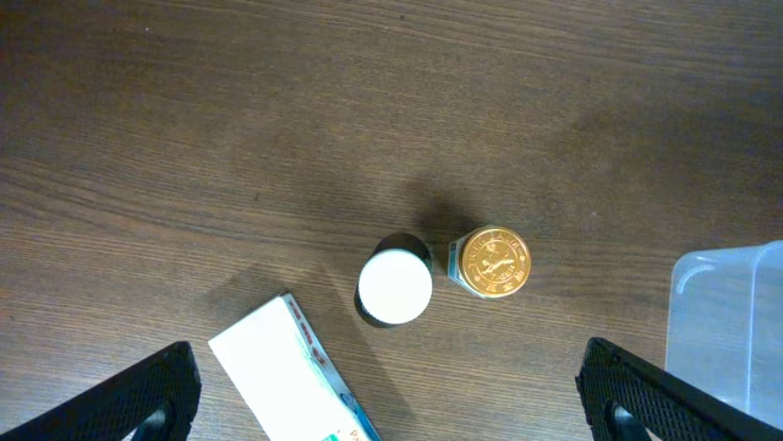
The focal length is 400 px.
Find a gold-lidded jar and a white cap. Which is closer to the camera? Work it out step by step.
Gold-lidded jar: at (491, 261), depth ~ 22.0 cm
White cap: at (395, 277), depth ~ 16.1 cm
Depths: 16.1 < 22.0
Closer to the camera: white cap
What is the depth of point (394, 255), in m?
0.16
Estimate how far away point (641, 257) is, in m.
0.27
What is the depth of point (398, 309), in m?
0.16
